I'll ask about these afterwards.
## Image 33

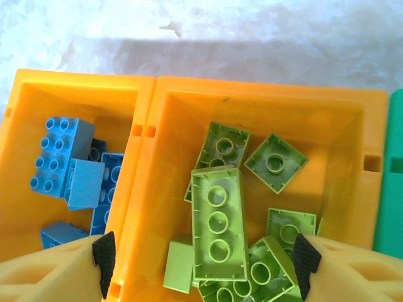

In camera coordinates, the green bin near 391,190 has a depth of 4 in.
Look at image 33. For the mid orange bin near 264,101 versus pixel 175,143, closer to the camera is the mid orange bin near 264,101.
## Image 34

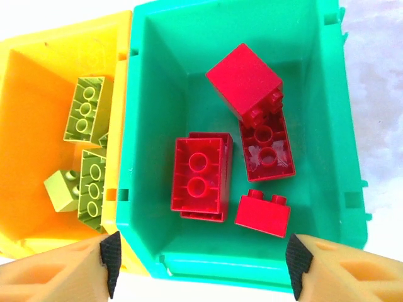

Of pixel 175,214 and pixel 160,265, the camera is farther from pixel 175,214.
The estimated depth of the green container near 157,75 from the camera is 7 in.
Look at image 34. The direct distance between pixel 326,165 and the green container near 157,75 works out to 5 in.
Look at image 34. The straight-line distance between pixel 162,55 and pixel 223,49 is 2 in.
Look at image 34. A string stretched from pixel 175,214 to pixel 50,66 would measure 7 in.
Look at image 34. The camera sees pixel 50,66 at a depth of 8 in.
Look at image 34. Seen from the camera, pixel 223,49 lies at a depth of 7 in.
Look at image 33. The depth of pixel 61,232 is 8 in.
